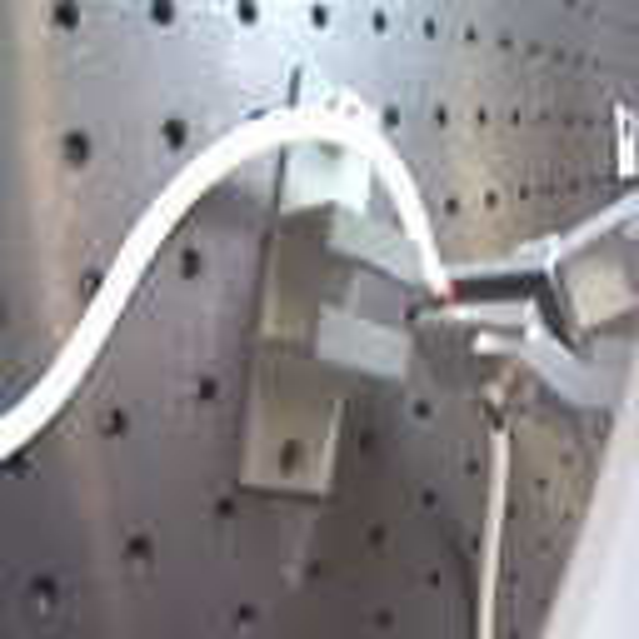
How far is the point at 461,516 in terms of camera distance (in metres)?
0.185

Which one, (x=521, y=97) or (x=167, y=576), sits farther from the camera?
(x=521, y=97)

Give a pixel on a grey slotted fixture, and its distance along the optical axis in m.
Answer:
[326, 287], 0.141 m

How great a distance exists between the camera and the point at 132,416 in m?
0.115

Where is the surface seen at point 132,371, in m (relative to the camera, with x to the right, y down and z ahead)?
(-0.044, 0.008, 0.115)

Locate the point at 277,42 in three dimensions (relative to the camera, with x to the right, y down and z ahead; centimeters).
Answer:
(-1.3, -5.8, 13.5)

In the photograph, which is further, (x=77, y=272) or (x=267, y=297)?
(x=267, y=297)

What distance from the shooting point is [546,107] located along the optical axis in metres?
0.218

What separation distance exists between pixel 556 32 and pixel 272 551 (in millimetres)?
219

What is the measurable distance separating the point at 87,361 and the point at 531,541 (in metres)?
0.195

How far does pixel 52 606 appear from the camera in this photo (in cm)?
10.3

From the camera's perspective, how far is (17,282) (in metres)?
0.099

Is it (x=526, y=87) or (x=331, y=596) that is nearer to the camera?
(x=331, y=596)

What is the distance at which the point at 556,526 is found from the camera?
0.756 feet

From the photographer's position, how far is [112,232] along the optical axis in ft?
0.365

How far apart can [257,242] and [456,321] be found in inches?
2.06

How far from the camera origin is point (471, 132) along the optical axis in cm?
18.5

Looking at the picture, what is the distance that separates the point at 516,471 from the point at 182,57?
173mm
